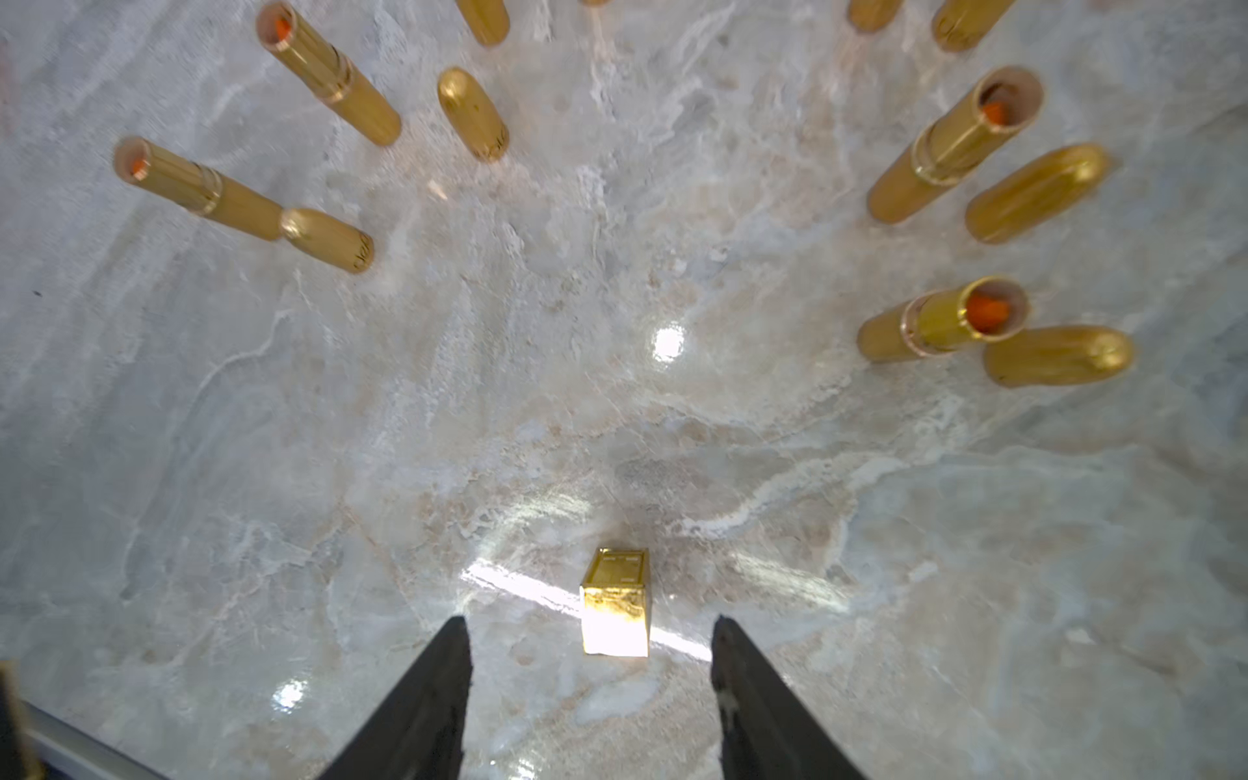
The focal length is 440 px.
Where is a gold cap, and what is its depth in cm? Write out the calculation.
Location: (1059, 177)
Opposite edges: (1023, 167), (1053, 216)
Apparent span = sqrt((1053 - 1023)^2 + (216 - 167)^2) = 57 px
Real span: about 1.8 cm
Depth = focal length * real span / apparent span = 440 * 1.8 / 57 = 13.9 cm
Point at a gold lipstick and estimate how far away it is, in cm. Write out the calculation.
Location: (314, 60)
Opposite edges: (312, 91), (345, 56)
Apparent span = sqrt((345 - 312)^2 + (91 - 56)^2) = 48 px
Real span: about 1.8 cm
Depth = focal length * real span / apparent span = 440 * 1.8 / 48 = 16.5 cm
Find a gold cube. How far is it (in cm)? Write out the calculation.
Location: (613, 589)
Opposite edges: (582, 602), (649, 602)
Apparent span = 649 - 582 = 67 px
Real span: about 2.2 cm
Depth = focal length * real span / apparent span = 440 * 2.2 / 67 = 14.4 cm
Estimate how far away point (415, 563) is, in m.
0.200
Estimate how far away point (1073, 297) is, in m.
0.161
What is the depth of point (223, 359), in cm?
21.8
